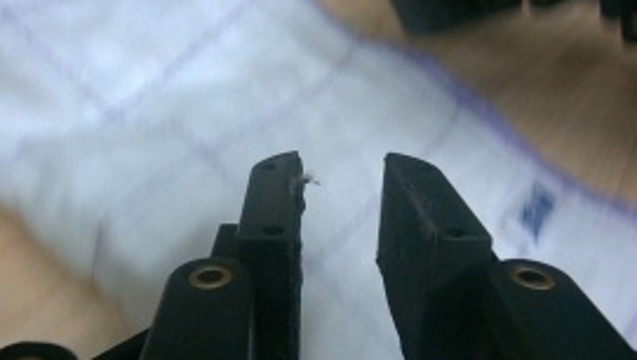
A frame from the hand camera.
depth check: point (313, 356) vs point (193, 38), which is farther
point (193, 38)

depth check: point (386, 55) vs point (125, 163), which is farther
point (386, 55)

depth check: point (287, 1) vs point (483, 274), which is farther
point (287, 1)

